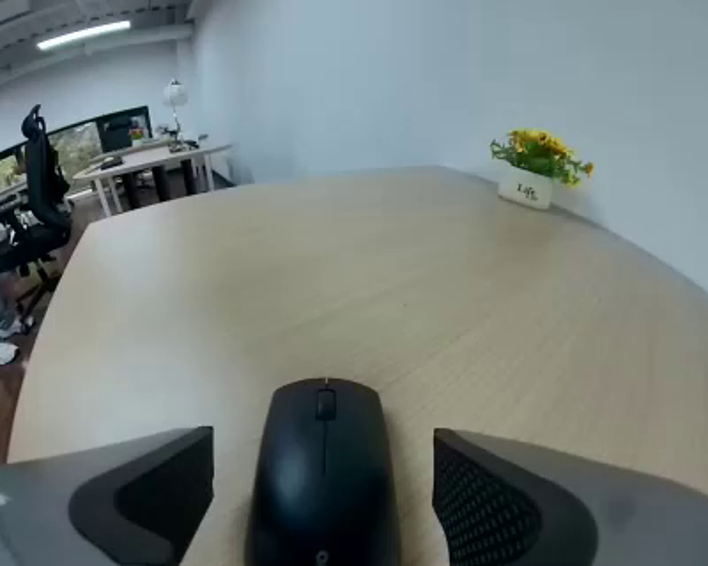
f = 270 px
The 3D distance between the spot at pixel x=117, y=133 and the black computer mouse @ x=321, y=503 comes to 499.6 centimetres.
Looking at the spot at pixel x=193, y=255 and the black computer mouse @ x=321, y=503, the one further back is the spot at pixel x=193, y=255.
Between the spot at pixel x=250, y=177 and the spot at pixel x=149, y=473, the object deeper in the scene is the spot at pixel x=250, y=177.
Out of the spot at pixel x=392, y=547 and the spot at pixel x=565, y=280, the one further from the camera is the spot at pixel x=565, y=280.
The nearer to the camera, of the spot at pixel x=195, y=494 and the spot at pixel x=117, y=133, is the spot at pixel x=195, y=494.
